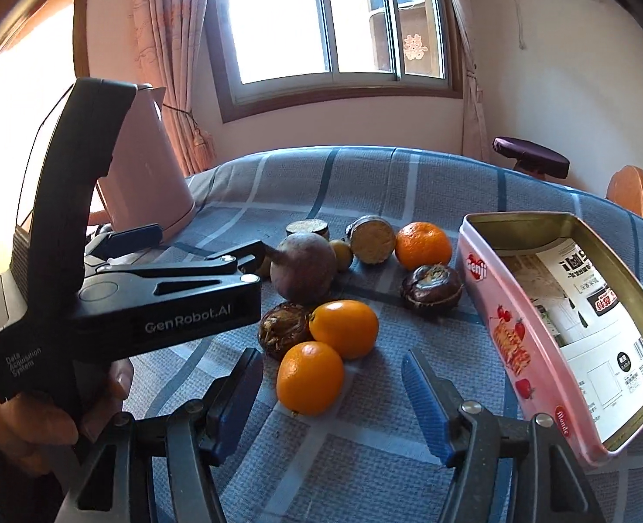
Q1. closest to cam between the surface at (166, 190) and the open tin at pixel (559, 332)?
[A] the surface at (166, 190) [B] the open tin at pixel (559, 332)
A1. B

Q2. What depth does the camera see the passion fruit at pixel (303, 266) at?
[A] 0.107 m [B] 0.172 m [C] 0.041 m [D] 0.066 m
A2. B

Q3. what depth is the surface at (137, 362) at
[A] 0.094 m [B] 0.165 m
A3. B

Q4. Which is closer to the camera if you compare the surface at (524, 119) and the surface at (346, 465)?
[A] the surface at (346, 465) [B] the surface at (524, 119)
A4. A

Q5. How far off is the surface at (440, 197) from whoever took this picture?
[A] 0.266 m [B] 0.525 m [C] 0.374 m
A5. A

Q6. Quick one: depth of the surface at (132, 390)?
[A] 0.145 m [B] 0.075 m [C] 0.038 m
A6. A

